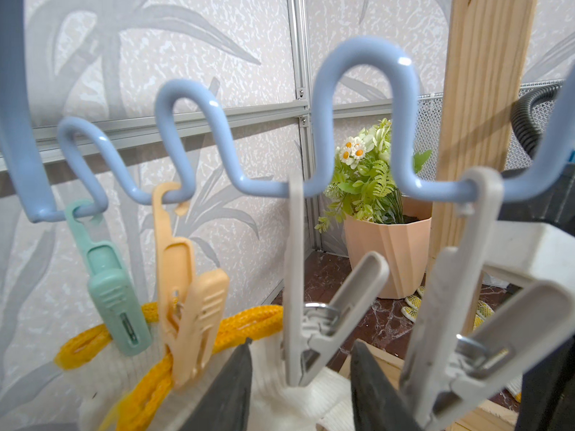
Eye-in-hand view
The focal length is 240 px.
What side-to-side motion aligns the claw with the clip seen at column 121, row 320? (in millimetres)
Left 74 millimetres.
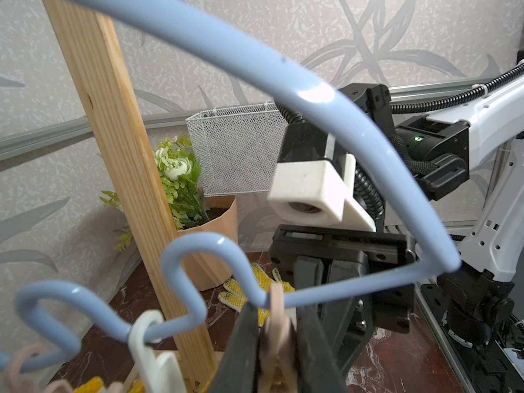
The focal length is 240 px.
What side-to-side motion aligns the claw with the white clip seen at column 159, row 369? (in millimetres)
Left 42 millimetres.
